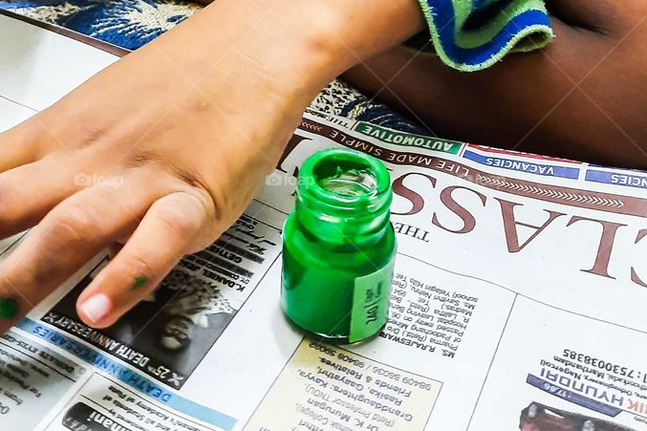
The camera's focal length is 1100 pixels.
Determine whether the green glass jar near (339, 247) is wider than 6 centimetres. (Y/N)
N.
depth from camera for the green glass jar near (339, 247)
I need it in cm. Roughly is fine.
27 centimetres.
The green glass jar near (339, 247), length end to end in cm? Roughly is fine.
5 centimetres.
